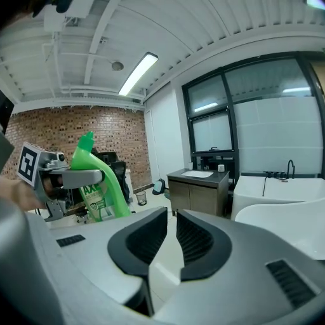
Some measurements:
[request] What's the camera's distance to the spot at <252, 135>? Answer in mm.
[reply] Roughly 1116 mm.
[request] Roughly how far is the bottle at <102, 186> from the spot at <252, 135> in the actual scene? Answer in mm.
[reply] Roughly 1876 mm.
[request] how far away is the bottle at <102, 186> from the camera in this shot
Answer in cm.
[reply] Roughly 16.8 cm.
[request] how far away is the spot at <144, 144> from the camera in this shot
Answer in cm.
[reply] Roughly 282.9 cm.
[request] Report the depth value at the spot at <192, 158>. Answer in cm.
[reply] Roughly 204.2 cm.
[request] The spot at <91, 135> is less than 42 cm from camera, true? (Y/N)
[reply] Y.
